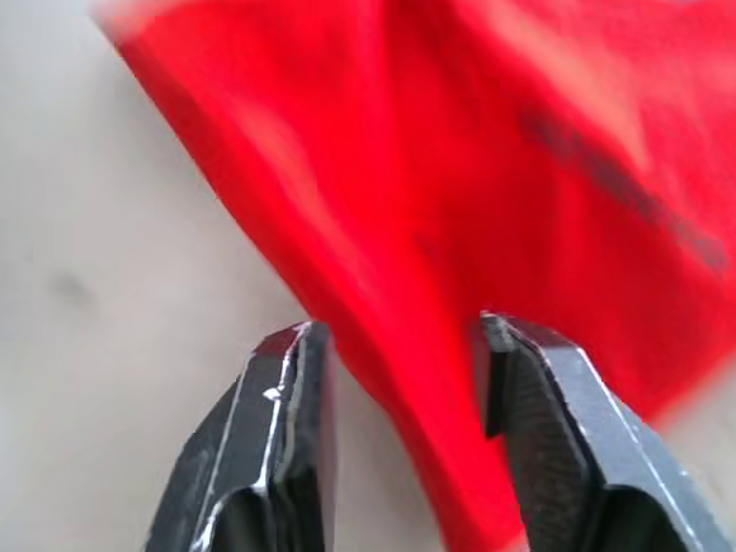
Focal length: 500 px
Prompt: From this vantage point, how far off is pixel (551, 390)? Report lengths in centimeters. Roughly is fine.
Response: 7 cm.

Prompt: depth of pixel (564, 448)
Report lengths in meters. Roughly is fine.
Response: 0.06 m.

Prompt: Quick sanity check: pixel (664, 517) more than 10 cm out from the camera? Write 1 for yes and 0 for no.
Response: 0

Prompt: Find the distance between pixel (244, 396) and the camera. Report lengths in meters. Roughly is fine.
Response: 0.07 m.

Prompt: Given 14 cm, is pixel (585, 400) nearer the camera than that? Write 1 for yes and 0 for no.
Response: 1

